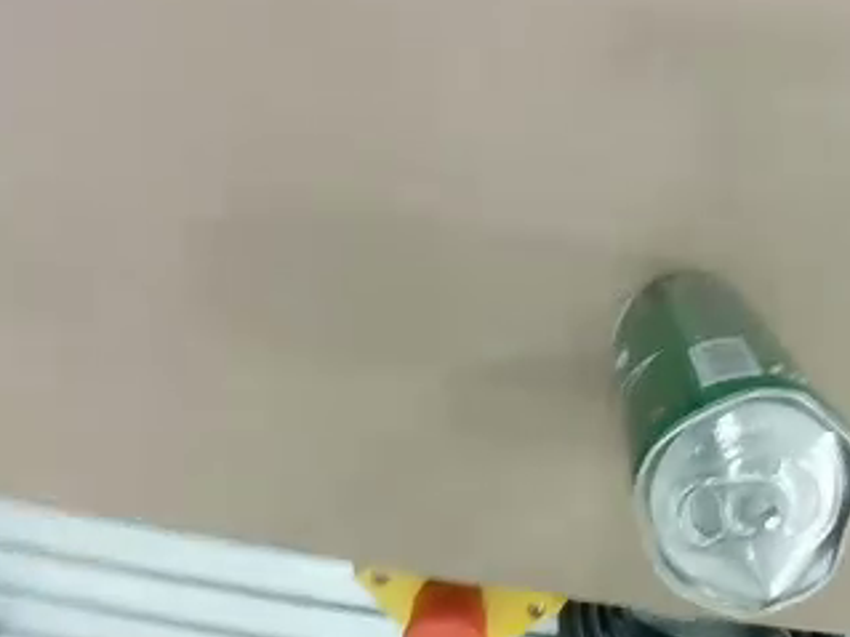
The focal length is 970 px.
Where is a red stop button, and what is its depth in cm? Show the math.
Pixel: (443, 633)
Opposite edges: (406, 631), (486, 631)
Size in pixels = 486 - 406 = 80 px
Actual size ≈ 3.1 cm
Depth = focal length · actual size / size in pixels = 970 · 3.1 / 80 = 37.6 cm
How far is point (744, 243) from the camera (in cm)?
30.0
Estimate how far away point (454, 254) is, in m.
0.313
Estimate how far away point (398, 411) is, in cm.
33.9
